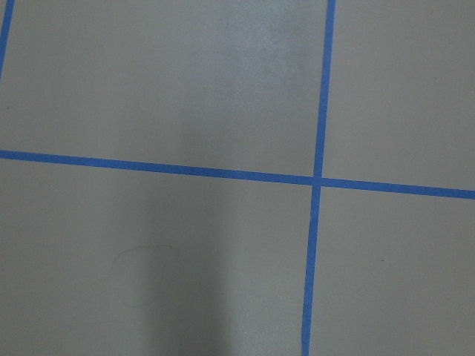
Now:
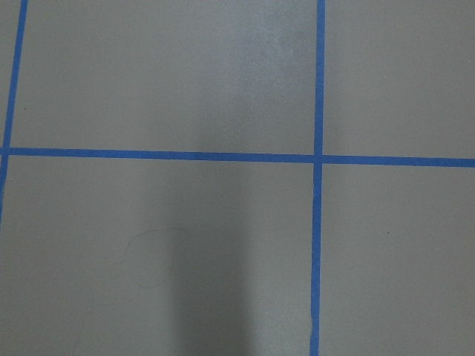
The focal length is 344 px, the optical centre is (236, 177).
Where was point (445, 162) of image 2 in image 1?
[444, 193]
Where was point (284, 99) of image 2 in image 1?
[286, 116]
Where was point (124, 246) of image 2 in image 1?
[109, 261]
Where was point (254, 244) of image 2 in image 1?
[247, 266]
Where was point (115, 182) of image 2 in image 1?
[103, 193]
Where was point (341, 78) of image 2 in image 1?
[345, 99]
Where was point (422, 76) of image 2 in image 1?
[426, 103]
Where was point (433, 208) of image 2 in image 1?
[429, 239]
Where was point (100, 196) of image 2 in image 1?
[87, 206]
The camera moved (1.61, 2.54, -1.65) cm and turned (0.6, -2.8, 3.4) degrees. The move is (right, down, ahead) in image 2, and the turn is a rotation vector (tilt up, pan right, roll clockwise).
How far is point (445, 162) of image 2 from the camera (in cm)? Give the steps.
Same point in image 1: (444, 193)
Lens distortion: small
Without the rotation = (444, 193) rotated by (-0.6, 2.8, -3.4) degrees = (468, 184)
Disparity in x = 468 - 445 = 23 px
Pixels from centre = 468 - 236 = 232 px
Depth = (focal length * move right - pixels from centre * move ahead) / disparity = (344 * 1.61 - 232 * (-1.65)) / 23 = (553.84 - (-382.8)) / 23 = 936.64 / 23 = 40.7 cm
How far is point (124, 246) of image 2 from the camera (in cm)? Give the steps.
Same point in image 1: (109, 261)
Lens distortion: small
Without the rotation = (109, 261) rotated by (-0.6, 2.8, -3.4) degrees = (133, 270)
Disparity in y = 270 - 246 = 24 px
Pixels from centre = 270 - 177 = 93 px
Depth = (focal length * move down - pixels from centre * move ahead) / disparity = (344 * 2.54 - 93 * (-1.65)) / 24 = (873.76 - (-153.45)) / 24 = 1027.21 / 24 = 42.8 cm
